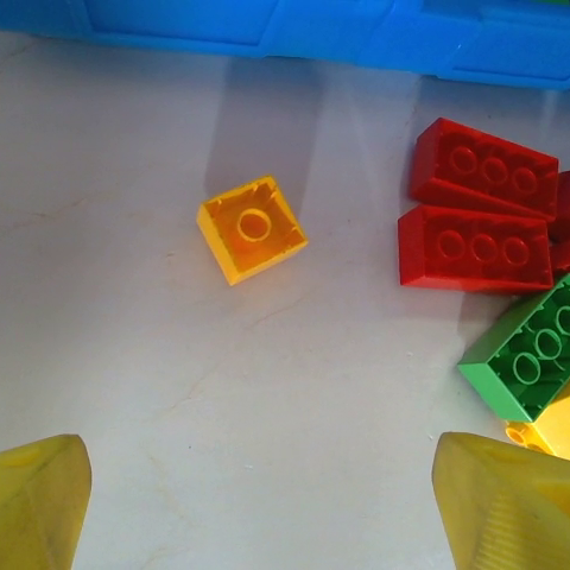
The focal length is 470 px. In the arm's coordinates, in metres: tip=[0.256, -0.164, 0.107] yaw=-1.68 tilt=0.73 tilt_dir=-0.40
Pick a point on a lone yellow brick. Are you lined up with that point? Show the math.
Lone yellow brick: at (251, 229)
Where the gripper would land if it went straight down: (203, 431)
Error right in the image ~ 0.014 m
Error up in the image ~ 0.074 m
Image right, in the arm's axes = (cos(yaw), sin(yaw)) = (cos(-1.68), sin(-1.68)) = (-0.109, -0.994)
Image up, in the arm's axes = (-sin(yaw), cos(yaw)) = (0.994, -0.109)
Move = error right * image right + error up * image up = 0.014 * (-0.109, -0.994) + 0.074 * (0.994, -0.109) = (0.072, -0.022) m
New position = tip + move = (0.256, -0.164) + (0.072, -0.022) = (0.328, -0.186) m
Length of the move = sqrt(0.072**2 + (-0.022)**2) = 0.075 m
Lined up (within 0.02 m)? 0.075 >= 0.02, so no
